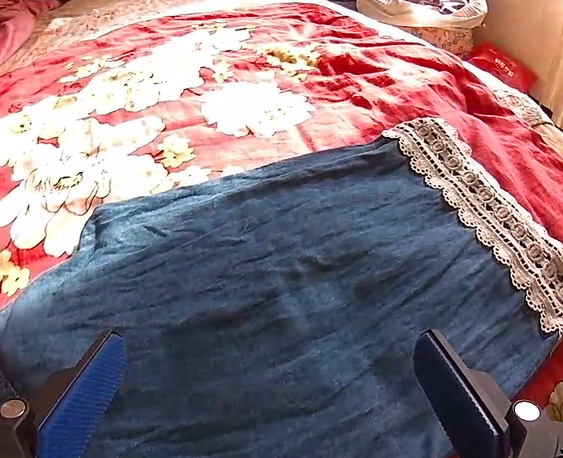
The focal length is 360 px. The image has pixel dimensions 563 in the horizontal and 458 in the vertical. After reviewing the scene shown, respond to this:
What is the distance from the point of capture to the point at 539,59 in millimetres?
1137

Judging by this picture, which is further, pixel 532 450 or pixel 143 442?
pixel 143 442

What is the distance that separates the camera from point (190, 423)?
0.487 ft

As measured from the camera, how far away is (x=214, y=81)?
0.38m

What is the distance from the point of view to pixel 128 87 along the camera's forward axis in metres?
0.37

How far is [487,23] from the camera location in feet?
4.28

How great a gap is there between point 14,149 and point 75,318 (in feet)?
0.75

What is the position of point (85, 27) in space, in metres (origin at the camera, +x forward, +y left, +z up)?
(0.689, 0.474, 0.499)

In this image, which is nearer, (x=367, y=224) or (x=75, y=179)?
(x=367, y=224)

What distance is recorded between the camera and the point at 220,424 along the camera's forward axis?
0.15 m

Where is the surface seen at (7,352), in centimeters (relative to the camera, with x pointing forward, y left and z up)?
(14.6, 14.9, -6.7)

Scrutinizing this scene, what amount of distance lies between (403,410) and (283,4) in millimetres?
724

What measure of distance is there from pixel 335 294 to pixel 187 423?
0.10m

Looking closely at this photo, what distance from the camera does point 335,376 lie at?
16.5cm

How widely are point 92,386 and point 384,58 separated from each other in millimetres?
427

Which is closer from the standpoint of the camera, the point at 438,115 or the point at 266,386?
the point at 266,386

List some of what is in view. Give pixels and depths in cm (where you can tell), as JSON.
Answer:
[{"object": "red flowered blanket", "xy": [163, 98], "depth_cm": 34.7}, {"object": "white lace hem", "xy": [491, 215]}]

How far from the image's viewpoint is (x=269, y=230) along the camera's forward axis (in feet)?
0.71
